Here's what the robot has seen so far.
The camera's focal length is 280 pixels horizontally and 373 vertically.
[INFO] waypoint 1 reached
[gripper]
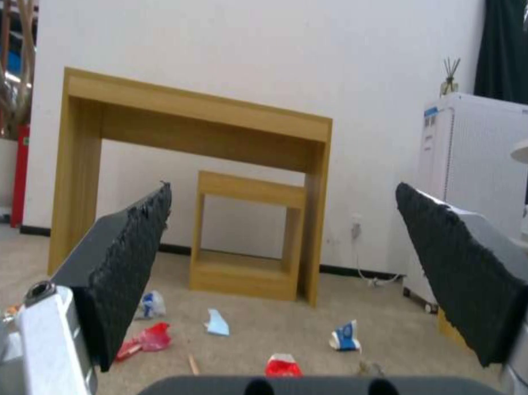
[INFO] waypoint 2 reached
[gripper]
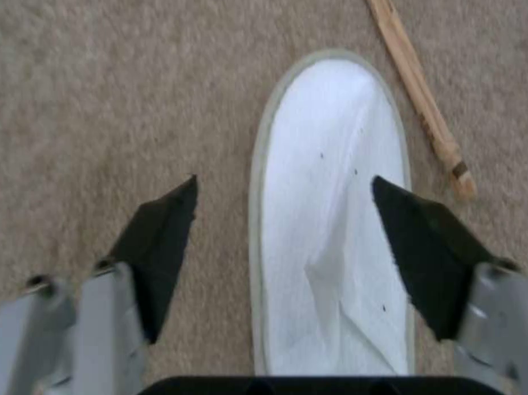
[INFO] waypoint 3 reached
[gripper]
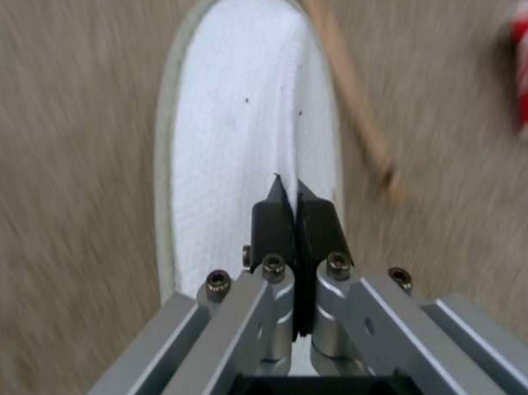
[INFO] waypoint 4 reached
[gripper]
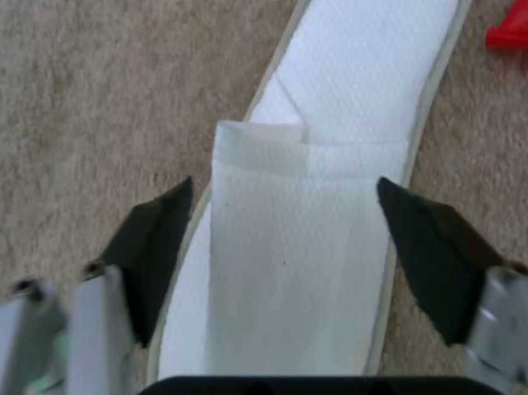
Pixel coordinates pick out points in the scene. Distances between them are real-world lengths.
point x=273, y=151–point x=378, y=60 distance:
0.07 meters
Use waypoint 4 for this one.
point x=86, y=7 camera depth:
0.19 meters
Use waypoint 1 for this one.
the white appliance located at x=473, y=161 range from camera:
1.59 meters
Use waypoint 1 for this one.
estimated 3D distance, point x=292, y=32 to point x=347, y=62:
0.44 meters
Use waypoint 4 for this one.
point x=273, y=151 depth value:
0.16 meters
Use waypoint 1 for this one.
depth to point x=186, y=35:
1.90 meters
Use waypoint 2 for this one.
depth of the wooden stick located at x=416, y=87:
0.20 meters
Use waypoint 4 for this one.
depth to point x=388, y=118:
0.16 meters
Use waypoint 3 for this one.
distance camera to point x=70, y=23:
0.13 meters
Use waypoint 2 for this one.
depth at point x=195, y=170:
0.17 meters
